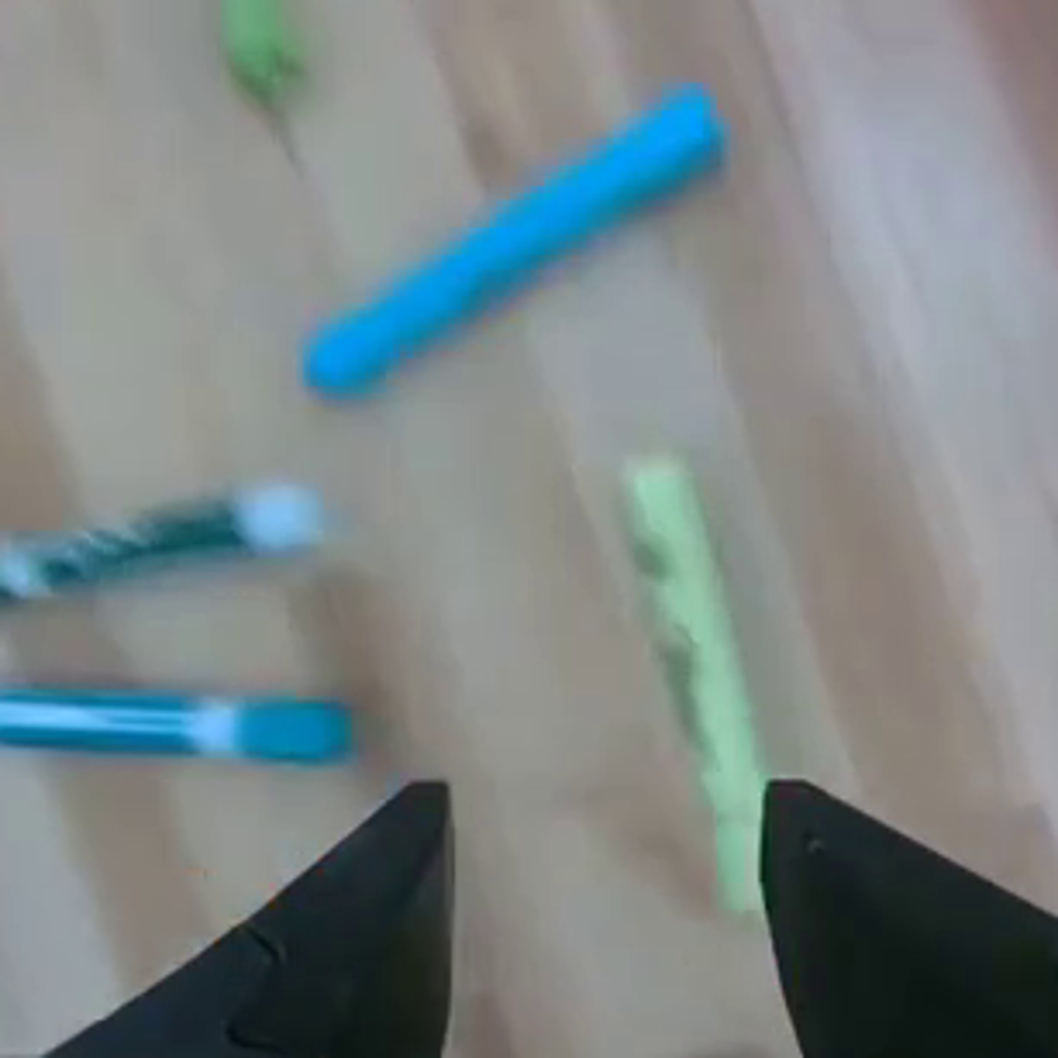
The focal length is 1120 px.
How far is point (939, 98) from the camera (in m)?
0.272
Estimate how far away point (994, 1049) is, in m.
0.065
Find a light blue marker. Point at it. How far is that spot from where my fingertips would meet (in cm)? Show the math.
Where the fingertips would meet: at (609, 816), depth ≈ 10.9 cm
Light blue marker: at (670, 149), depth ≈ 27.0 cm
Ahead = object depth - fingertip depth = 27.0 - 10.9 = 16.1 cm
Right of the fingertips ≈ 3.1 cm
Down from the fingertips ≈ -13.3 cm
Distance = √(ahead² + right² + down²) = √(16.1² + 3.1² + (-13.3)²) = 21.1 cm
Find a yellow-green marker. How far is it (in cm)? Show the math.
Location: (677, 563)
Edge pixels: (650, 460), (760, 902)
Apparent span = √((760 - 650)² + (902 - 460)²) = 455 px
Actual span ≈ 11.8 cm
Distance from the camera = focal length · actual span / apparent span = 1120 · 11.8 / 455 = 29.0 cm
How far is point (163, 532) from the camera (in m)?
0.303
